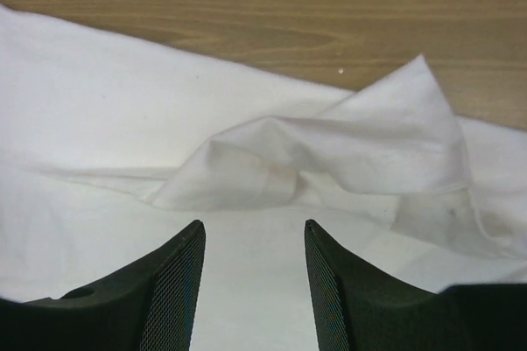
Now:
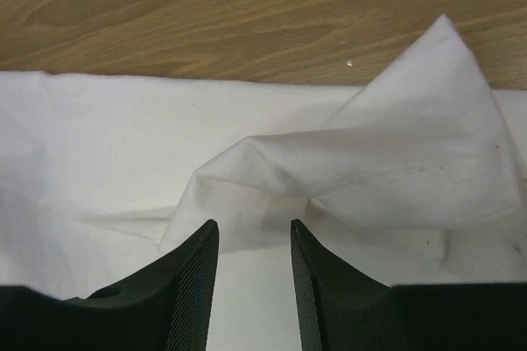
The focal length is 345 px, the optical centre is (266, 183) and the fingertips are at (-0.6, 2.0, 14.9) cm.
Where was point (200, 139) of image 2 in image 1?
[198, 110]
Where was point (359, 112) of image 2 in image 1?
[352, 111]
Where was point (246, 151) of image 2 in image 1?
[265, 127]
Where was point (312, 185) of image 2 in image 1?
[328, 160]
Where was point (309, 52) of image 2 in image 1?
[309, 55]
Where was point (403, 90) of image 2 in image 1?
[388, 101]
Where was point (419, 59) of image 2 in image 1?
[402, 82]
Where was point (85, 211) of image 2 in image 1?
[41, 163]
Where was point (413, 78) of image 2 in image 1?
[397, 94]
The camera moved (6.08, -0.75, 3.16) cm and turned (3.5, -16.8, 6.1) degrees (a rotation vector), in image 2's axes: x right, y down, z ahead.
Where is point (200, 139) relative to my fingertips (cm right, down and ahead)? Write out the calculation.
Same point in image 1: (198, 110)
Lens distortion: small
Corrected for the turn = (198, 110) rotated by (-3.5, 16.8, -6.1) degrees = (294, 135)
Shift in x = 294 − 200 = 94 px
Pixels from centre = 294 − 266 = 28 px
Depth = (focal length × move right − pixels from centre × move ahead) ÷ shift = (345 × 6.08 − 28 × 3.16) ÷ 94 = (2097.6 − 88.48) ÷ 94 = 2009.12 ÷ 94 = 21.4 cm
Right of the camera = (x − centre x) × depth ÷ focal length = (200 − 266) × 21.4 ÷ 345 = -4.1 cm
Down from the camera = (y − centre y) × depth ÷ focal length = (139 − 183) × 21.4 ÷ 345 = -2.7 cm
Offset = (right, down, depth) − fingertips = (-4.1, -2.7, 21.4) − (-0.6, 2.0, 14.9) = (-3.5, -4.7, 6.5) cm
Would closing now pinch that exact spot? no
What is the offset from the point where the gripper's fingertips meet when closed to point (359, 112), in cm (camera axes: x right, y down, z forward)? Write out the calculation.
Same point in image 1: (352, 111)
Lens distortion: small
Corrected for the turn = (352, 111) rotated by (-3.5, 16.8, -6.1) degrees = (461, 110)
Shift in x = 461 − 359 = 102 px
Pixels from centre = 461 − 266 = 195 px
Depth = (focal length × move right − pixels from centre × move ahead) ÷ shift = (345 × 6.08 − 195 × 3.16) ÷ 102 = (2097.6 − 616.2) ÷ 102 = 1481.4 ÷ 102 = 14.5 cm
Right of the camera = (x − centre x) × depth ÷ focal length = (359 − 266) × 14.5 ÷ 345 = 3.9 cm
Down from the camera = (y − centre y) × depth ÷ focal length = (112 − 183) × 14.5 ÷ 345 = -3.0 cm
Offset = (right, down, depth) − fingertips = (3.9, -3.0, 14.5) − (-0.6, 2.0, 14.9) = (4.5, -5.0, -0.4) cm
Would closing now pinch that exact spot? no
